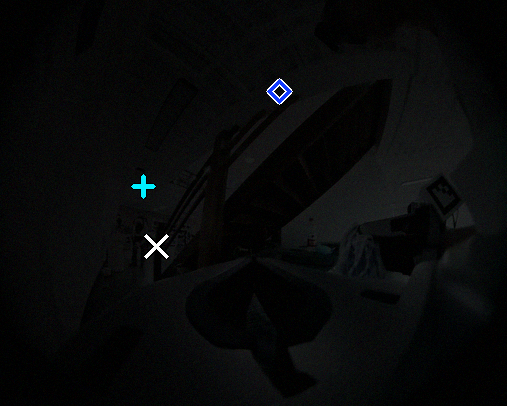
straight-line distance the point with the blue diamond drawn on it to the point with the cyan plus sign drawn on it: 4.56 meters
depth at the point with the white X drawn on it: 2.03 meters
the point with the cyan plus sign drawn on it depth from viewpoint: 3.19 meters
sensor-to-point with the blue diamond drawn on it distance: 0.80 meters
